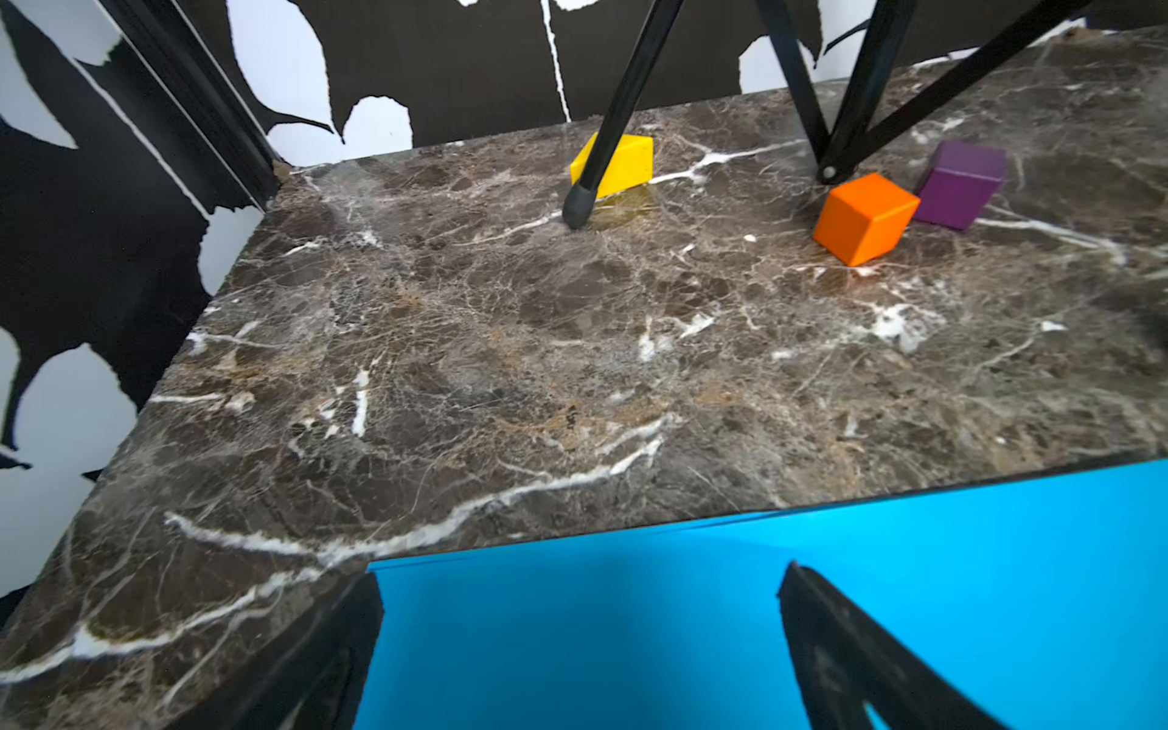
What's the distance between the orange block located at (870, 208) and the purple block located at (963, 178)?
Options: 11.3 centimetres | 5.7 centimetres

5.7 centimetres

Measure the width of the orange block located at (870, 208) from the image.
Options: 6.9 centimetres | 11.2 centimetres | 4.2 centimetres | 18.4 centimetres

4.2 centimetres

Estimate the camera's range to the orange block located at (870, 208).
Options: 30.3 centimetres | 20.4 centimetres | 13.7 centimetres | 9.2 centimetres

20.4 centimetres

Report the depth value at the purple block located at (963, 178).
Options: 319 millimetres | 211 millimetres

211 millimetres

